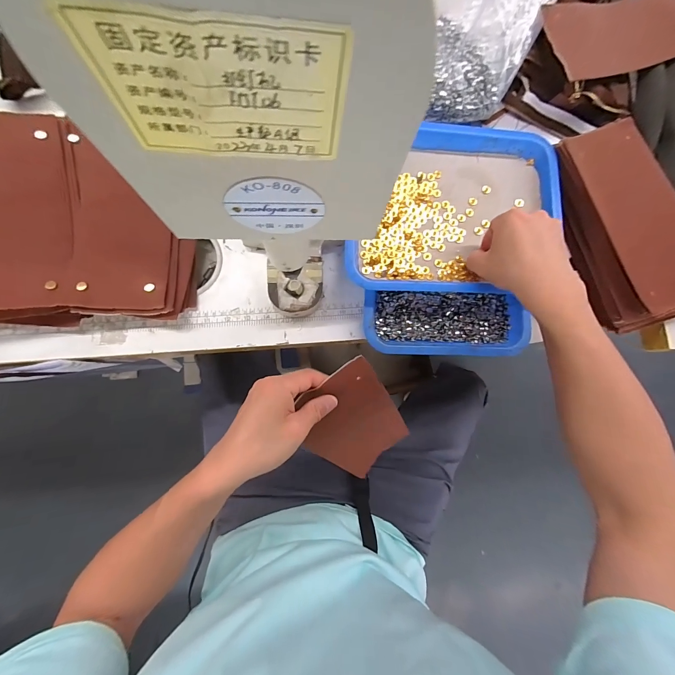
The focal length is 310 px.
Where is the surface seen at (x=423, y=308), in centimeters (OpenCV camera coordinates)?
(11.7, -4.0, 42.8)

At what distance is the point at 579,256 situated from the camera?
0.44 metres

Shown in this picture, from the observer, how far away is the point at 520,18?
41.2cm

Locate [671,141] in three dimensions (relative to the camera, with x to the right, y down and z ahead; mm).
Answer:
(459, -270, 430)

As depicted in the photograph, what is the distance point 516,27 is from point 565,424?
0.51 meters

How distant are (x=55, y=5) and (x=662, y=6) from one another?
746 mm

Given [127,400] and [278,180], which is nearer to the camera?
[278,180]

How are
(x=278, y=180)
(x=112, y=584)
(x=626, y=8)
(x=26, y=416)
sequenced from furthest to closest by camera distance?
(x=26, y=416), (x=626, y=8), (x=112, y=584), (x=278, y=180)

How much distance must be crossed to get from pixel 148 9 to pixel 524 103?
575 millimetres

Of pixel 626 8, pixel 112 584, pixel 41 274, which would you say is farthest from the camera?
pixel 626 8

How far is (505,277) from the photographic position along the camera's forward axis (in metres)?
0.34

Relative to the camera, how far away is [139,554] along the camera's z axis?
294 millimetres

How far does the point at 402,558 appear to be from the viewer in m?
0.47

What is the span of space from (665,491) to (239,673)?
1.210 feet

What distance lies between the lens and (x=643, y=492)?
27.3cm

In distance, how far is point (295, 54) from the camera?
0.296 ft

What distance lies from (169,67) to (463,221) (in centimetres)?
40.1

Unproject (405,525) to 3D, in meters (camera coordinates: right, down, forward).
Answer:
(0.123, 0.341, 0.566)

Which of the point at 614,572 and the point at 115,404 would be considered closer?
the point at 614,572

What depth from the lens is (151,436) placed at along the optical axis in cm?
153.8

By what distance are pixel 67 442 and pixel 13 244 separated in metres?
1.39

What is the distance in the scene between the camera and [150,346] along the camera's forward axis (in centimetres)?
40.0
